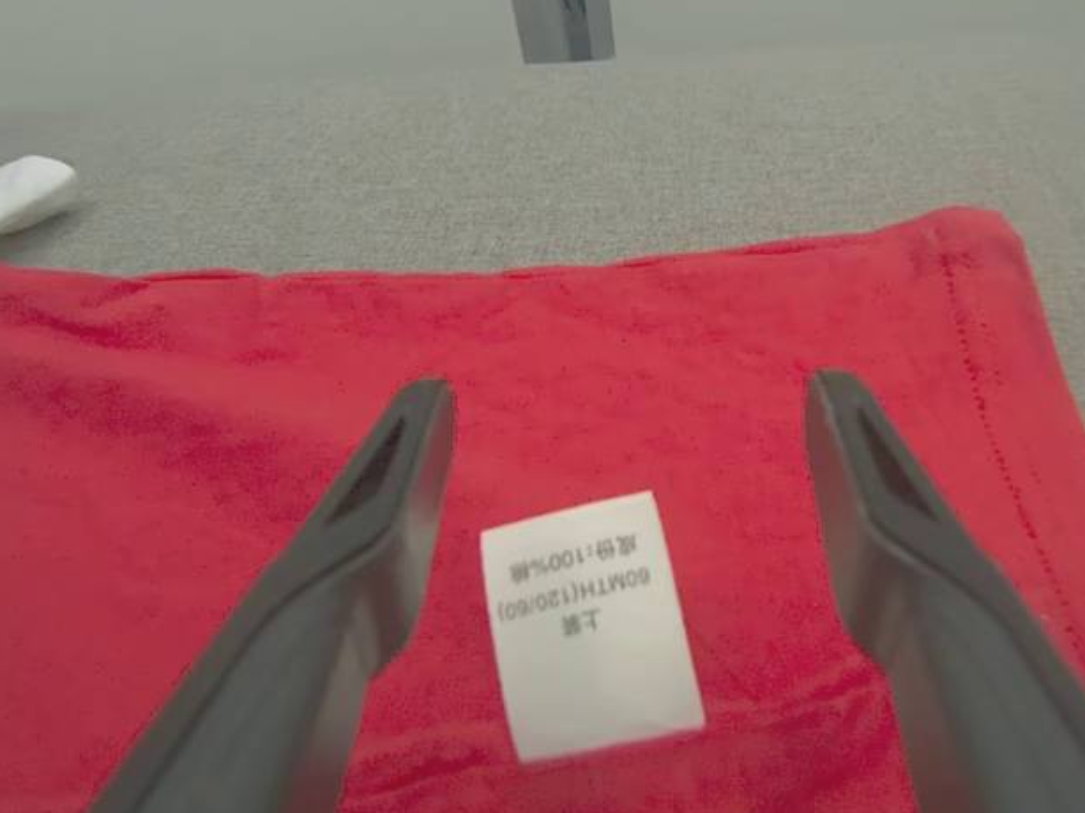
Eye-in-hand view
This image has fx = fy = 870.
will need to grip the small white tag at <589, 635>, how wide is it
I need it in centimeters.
2.4

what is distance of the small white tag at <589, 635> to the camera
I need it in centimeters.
11.3

